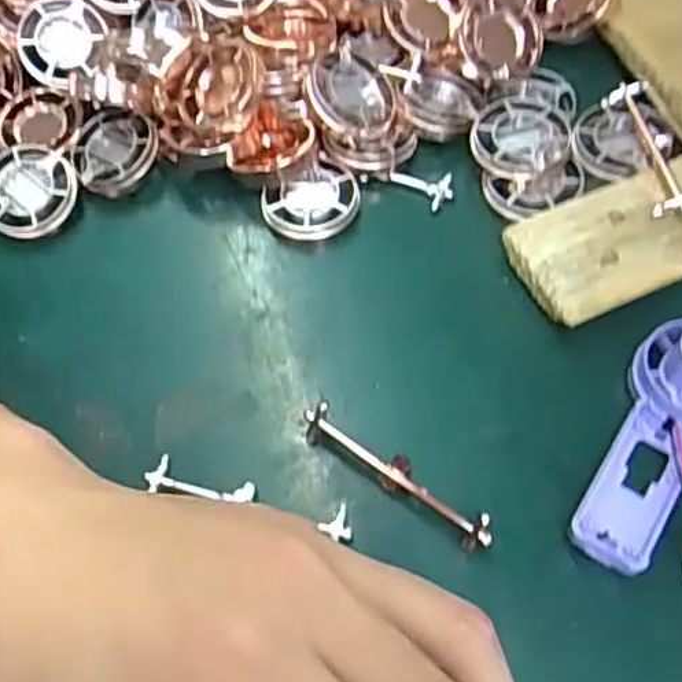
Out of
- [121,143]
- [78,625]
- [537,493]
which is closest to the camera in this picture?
[78,625]

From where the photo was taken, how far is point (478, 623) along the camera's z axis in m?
0.179

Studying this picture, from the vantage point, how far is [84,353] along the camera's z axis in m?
0.302

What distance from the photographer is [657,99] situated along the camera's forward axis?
13.14 inches

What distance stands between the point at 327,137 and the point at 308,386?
0.108 meters

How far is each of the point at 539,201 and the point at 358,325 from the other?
8.8cm

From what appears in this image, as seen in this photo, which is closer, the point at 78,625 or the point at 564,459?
the point at 78,625

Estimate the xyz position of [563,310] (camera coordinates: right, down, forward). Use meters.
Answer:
(0.080, -0.011, 0.288)

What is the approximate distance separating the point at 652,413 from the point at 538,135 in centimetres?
12.4

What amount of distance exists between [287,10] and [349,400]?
18.3 centimetres

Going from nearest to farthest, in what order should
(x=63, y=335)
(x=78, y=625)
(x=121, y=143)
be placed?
(x=78, y=625)
(x=63, y=335)
(x=121, y=143)

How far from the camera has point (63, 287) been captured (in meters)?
0.322

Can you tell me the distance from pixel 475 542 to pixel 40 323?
187mm

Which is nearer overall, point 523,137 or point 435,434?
point 435,434

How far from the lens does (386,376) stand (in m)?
0.289

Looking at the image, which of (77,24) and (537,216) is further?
(77,24)

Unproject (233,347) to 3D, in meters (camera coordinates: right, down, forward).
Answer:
(-0.041, 0.003, 0.299)

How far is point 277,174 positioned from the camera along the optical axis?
0.321 m

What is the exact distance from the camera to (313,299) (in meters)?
0.310

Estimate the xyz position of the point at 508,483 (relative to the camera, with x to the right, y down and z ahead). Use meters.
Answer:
(0.056, 0.048, 0.266)

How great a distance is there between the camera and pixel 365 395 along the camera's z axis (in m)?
0.285

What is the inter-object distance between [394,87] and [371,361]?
123 mm

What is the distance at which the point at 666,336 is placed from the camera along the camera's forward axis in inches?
10.92
